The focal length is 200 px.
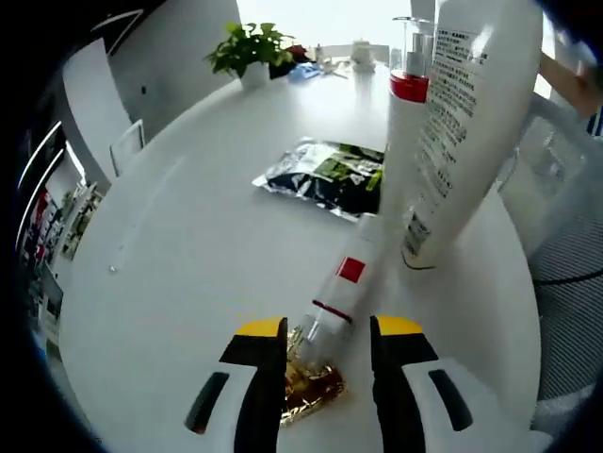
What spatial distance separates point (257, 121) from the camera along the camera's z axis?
1.249 ft

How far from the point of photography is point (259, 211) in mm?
209

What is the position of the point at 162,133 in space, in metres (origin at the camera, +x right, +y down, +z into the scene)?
(-0.753, -0.467, 0.633)

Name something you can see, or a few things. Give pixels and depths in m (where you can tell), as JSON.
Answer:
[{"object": "slim white bottle", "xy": [350, 274], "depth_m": 0.125}, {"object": "pump bottle", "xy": [403, 132], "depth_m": 0.094}, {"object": "big white tube", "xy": [471, 123], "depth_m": 0.043}, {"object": "white table", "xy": [188, 245], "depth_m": 0.197}, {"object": "dark green sachet", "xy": [330, 175], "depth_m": 0.221}, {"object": "potted plant", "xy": [250, 52]}]

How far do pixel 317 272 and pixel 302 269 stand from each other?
0.51 inches

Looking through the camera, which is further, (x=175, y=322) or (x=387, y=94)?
(x=387, y=94)

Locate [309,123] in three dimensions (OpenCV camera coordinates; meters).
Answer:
(-0.021, -0.200, 0.329)

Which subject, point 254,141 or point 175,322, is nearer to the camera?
point 175,322

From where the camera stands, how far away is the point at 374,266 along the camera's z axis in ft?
0.437

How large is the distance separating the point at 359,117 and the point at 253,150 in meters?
0.199

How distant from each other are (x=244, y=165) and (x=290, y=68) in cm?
82.9

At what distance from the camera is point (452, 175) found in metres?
0.061

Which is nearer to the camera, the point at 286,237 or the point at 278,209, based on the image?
the point at 286,237

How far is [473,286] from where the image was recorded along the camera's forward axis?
0.131 m

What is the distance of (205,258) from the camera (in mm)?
184

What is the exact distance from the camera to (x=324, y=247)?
17.4 centimetres

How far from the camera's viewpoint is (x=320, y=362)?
0.112m

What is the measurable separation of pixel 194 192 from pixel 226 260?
155mm
